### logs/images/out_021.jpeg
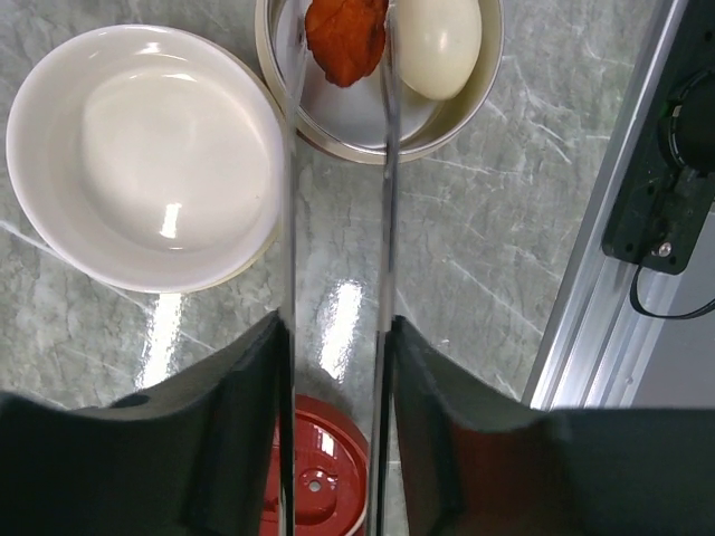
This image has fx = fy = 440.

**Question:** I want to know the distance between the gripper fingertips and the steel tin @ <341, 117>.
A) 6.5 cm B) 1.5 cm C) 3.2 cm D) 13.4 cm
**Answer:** D) 13.4 cm

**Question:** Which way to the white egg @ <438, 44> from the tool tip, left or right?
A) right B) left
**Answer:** A) right

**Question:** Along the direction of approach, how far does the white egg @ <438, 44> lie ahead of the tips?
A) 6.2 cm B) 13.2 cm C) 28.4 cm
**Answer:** B) 13.2 cm

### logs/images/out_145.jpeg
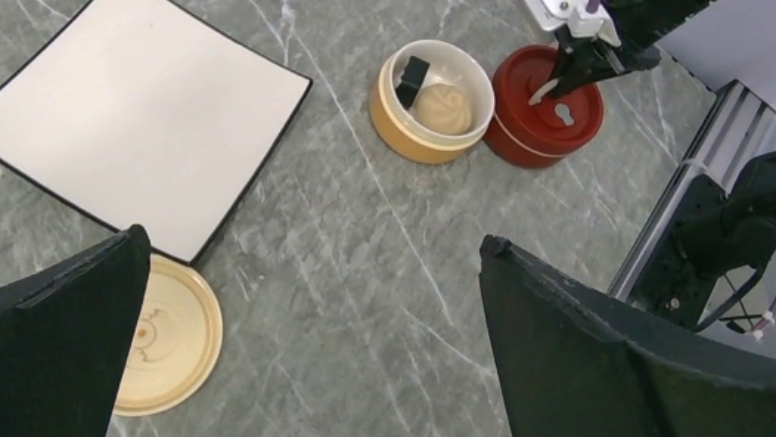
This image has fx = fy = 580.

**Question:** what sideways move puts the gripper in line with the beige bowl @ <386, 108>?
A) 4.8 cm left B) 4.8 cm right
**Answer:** B) 4.8 cm right

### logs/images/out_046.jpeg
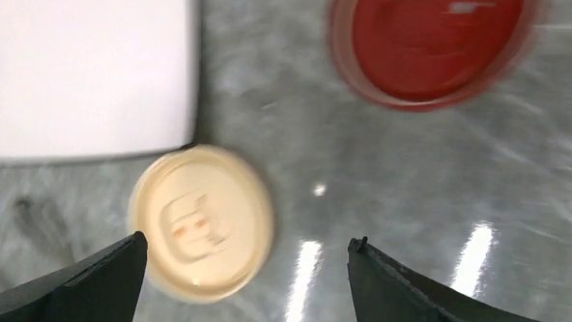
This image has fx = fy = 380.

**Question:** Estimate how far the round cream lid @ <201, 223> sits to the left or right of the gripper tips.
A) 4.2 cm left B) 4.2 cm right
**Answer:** A) 4.2 cm left

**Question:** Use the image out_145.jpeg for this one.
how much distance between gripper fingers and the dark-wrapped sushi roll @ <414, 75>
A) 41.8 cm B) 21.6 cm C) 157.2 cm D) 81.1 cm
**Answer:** A) 41.8 cm

